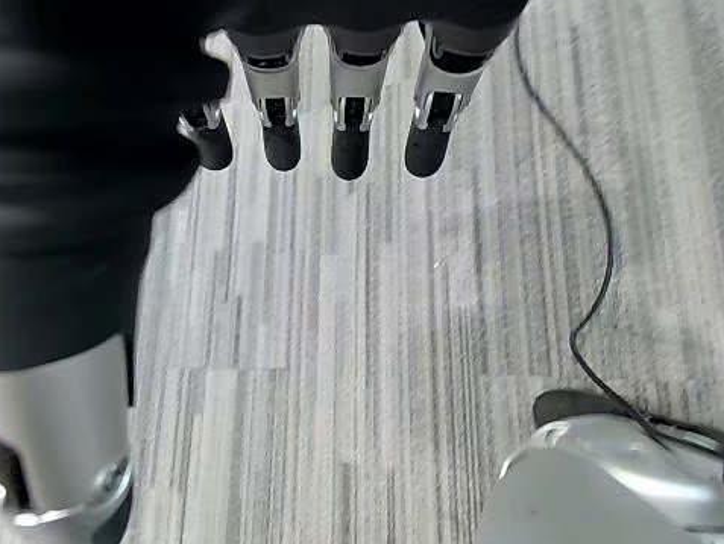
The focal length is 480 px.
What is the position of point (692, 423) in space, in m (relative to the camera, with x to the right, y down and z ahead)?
(0.338, 0.156, 0.528)

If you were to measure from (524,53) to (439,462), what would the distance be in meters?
0.560

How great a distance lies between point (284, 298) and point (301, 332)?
0.219ft

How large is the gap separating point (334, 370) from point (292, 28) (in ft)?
2.149

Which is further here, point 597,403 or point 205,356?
point 205,356

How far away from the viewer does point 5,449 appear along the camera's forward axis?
0.191 ft

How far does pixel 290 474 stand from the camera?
72.0 cm

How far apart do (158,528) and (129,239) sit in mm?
949

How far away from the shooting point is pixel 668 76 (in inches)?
23.84

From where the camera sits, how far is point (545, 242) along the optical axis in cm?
62.5

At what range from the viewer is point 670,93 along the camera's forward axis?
0.601m

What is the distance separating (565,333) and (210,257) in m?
0.613

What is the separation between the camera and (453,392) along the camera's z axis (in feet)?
2.093

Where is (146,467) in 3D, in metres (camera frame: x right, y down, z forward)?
(-0.404, 0.366, 0.859)

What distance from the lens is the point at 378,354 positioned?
69.4cm

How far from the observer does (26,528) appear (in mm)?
67

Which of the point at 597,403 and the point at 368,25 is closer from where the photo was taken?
the point at 368,25

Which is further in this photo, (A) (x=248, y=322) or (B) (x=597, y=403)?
(A) (x=248, y=322)

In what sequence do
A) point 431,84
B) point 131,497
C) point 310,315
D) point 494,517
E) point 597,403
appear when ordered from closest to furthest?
point 131,497 → point 431,84 → point 494,517 → point 597,403 → point 310,315

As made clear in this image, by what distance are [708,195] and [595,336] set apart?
0.191m

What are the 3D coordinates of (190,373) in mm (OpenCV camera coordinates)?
(-317, 187, 854)

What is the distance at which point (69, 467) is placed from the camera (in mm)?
64

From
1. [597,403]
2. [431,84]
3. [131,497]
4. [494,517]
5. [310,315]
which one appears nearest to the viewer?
[131,497]
